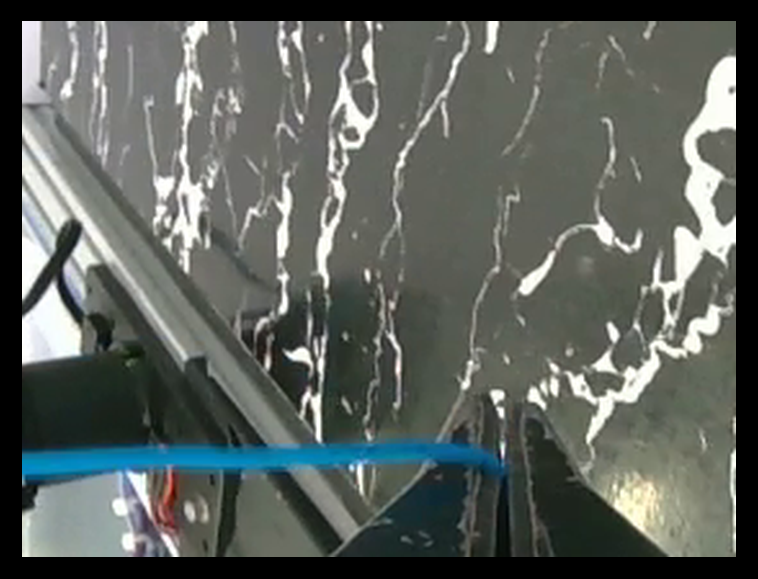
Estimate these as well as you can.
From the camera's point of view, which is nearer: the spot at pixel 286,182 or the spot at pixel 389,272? The spot at pixel 389,272
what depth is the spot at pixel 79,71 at About 23.9 inches
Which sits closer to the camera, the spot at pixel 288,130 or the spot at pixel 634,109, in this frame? The spot at pixel 634,109
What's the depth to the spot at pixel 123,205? About 22.5 inches
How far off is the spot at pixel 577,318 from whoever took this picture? About 10.3 inches
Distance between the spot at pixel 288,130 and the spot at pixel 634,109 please About 7.2 inches
